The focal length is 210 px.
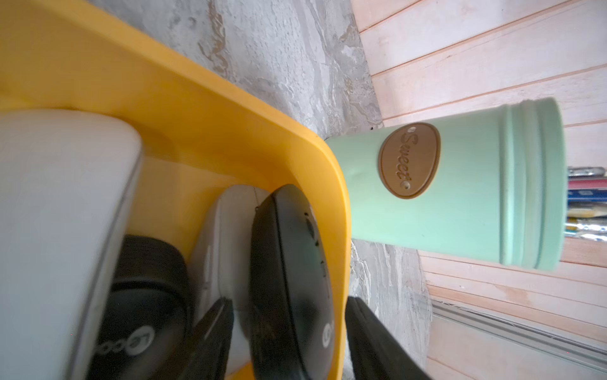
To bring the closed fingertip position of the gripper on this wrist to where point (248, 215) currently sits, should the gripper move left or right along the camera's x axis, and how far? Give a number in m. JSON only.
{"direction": "left", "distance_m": 0.024}

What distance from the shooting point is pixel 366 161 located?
0.583 feet

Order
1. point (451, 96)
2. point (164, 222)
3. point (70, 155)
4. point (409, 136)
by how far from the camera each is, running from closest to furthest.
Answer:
point (70, 155), point (164, 222), point (409, 136), point (451, 96)

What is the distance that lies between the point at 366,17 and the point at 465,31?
0.412 feet

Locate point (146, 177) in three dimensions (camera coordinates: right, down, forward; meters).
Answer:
(-0.071, -0.005, 0.105)

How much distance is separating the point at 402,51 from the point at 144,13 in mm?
326

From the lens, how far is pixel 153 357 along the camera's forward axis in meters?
0.081

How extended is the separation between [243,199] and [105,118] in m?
0.065

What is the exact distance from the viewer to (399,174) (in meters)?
0.158

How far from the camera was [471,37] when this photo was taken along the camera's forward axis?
26.6cm

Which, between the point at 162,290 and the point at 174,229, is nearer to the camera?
the point at 162,290

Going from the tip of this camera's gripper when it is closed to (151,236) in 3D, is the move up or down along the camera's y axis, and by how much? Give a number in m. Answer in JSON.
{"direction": "up", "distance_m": 0.028}

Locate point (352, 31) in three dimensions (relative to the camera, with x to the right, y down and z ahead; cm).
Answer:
(7.9, -18.6, 27.1)

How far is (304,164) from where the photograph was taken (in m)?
0.125

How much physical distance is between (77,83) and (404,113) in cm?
40.2

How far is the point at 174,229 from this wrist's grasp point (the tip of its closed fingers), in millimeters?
72

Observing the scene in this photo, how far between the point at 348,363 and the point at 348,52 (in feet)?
1.154

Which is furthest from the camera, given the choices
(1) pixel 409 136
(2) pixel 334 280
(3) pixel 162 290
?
(1) pixel 409 136

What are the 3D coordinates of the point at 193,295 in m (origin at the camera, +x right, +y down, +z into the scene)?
(-0.045, 0.046, 0.097)

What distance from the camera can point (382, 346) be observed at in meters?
0.065

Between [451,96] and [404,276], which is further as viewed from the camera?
[404,276]

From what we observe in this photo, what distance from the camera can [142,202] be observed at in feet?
0.341

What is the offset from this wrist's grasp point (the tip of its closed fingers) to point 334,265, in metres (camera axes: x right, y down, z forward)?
(0.026, -0.005, 0.038)

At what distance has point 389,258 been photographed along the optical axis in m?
0.355

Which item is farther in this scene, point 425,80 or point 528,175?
point 425,80

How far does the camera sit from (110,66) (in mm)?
64
